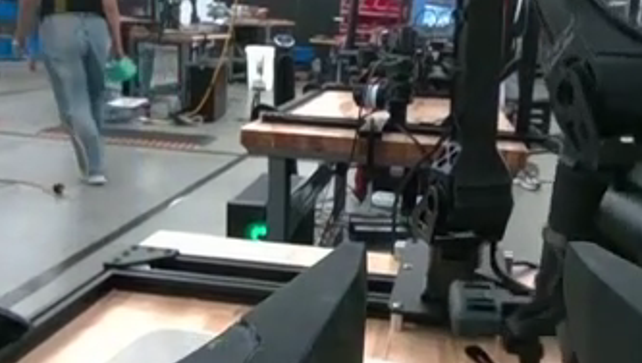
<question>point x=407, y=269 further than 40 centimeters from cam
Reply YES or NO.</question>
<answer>YES.</answer>
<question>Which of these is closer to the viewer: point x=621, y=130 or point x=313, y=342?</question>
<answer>point x=313, y=342</answer>
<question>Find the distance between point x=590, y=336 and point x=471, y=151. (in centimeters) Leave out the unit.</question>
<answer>51.3</answer>
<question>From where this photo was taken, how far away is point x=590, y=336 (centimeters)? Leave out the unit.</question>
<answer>9.1</answer>
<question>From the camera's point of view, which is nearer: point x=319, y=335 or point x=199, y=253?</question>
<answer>point x=319, y=335</answer>
